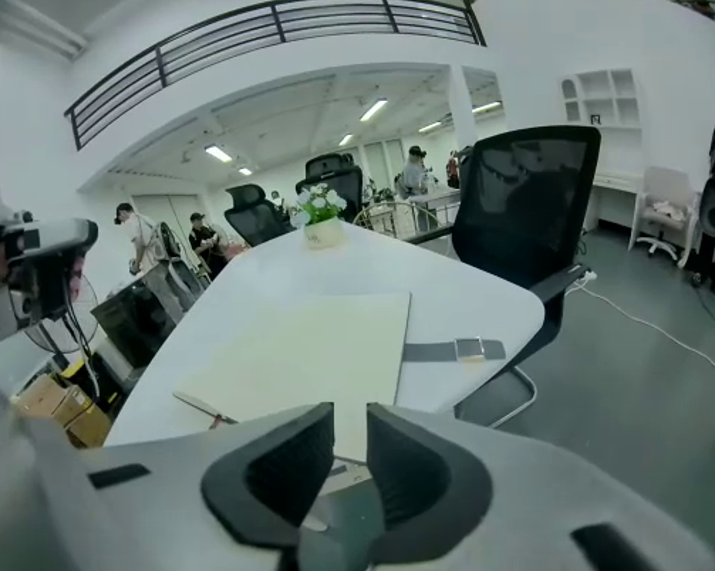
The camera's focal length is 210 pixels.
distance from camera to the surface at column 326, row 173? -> 147.9 cm
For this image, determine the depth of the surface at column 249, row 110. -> 260.5 cm
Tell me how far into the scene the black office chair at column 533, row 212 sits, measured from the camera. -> 49.2 cm
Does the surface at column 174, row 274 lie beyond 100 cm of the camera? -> Yes
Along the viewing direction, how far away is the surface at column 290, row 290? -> 41.1 cm
